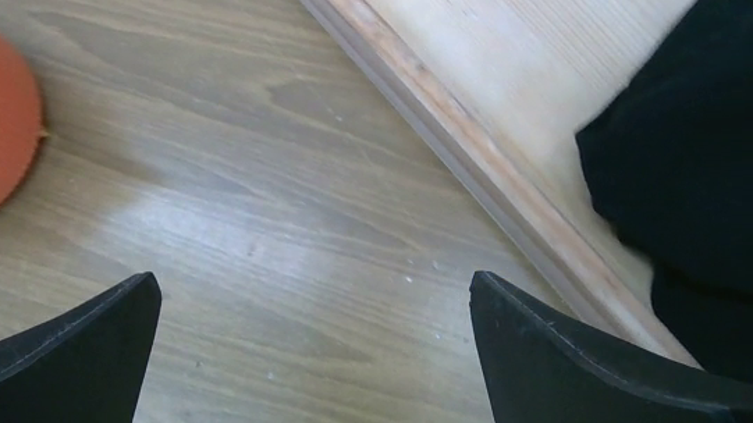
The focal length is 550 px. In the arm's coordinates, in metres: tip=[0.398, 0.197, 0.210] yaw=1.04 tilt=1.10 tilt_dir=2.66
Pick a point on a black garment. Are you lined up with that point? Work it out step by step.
Black garment: at (678, 156)
Going straight down, the gripper lands at: (352, 315)
Error right in the image ≈ 0.163 m
Error up in the image ≈ 0.069 m
Image right, in the arm's axes = (cos(yaw), sin(yaw)) = (cos(1.04), sin(1.04)) = (0.506, 0.862)
Image up, in the arm's axes = (-sin(yaw), cos(yaw)) = (-0.862, 0.506)
Move = error right × image right + error up × image up = 0.163 × (0.506, 0.862) + 0.069 × (-0.862, 0.506) = (0.023, 0.175) m
Target = tip + move = (0.398, 0.197) + (0.023, 0.175) = (0.421, 0.372) m
Distance to move = √(0.023² + 0.175²) = 0.177 m
Lined up (within 0.02 m)? 0.177 ≥ 0.02, so no
